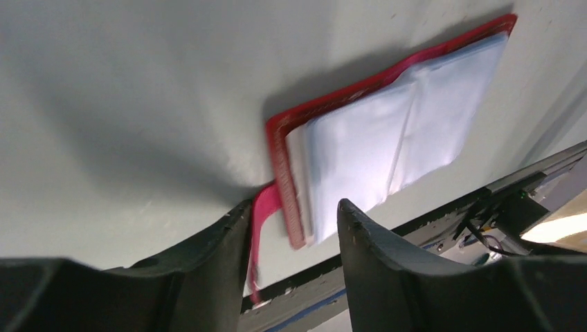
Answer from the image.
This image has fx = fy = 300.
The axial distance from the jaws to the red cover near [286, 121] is 0.5 inches.
